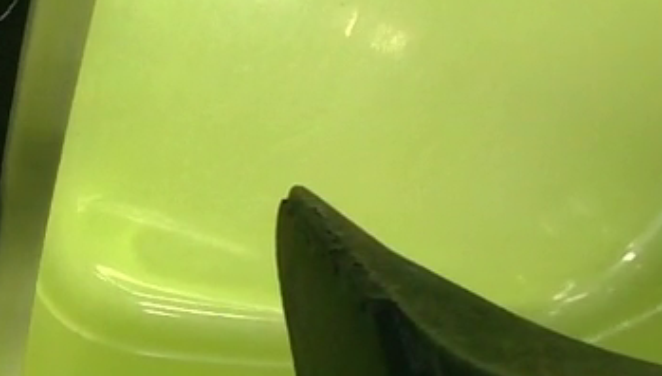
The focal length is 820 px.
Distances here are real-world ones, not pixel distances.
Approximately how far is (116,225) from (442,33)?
11.1 cm

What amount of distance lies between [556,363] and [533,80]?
202 mm

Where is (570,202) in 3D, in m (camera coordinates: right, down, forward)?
(0.081, 0.004, 0.314)

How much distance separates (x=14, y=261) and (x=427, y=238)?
0.187 metres

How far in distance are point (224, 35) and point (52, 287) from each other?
0.306 feet

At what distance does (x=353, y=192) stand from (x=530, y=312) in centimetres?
10.9

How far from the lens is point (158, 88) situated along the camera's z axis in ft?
0.723

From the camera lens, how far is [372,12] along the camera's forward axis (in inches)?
9.07

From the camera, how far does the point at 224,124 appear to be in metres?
0.237

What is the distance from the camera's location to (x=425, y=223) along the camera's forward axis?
29.5cm

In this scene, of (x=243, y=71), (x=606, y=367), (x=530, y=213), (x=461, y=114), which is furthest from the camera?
(x=530, y=213)

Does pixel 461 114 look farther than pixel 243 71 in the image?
Yes

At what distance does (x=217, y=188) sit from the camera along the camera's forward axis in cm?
25.2

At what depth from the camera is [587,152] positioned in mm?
301

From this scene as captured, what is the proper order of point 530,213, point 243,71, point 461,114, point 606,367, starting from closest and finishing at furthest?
point 606,367
point 243,71
point 461,114
point 530,213

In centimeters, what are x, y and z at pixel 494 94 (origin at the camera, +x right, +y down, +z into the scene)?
(4.8, -2.9, 26.8)

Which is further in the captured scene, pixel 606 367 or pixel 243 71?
pixel 243 71

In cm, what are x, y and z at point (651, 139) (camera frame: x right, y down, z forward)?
(10.6, -1.8, 30.7)

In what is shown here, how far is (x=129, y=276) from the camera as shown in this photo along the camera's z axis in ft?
0.858

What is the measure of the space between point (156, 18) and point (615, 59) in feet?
0.487

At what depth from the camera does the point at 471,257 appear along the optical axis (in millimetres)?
316

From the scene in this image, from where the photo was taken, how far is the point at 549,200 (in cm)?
31.0

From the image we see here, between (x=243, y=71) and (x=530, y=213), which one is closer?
(x=243, y=71)
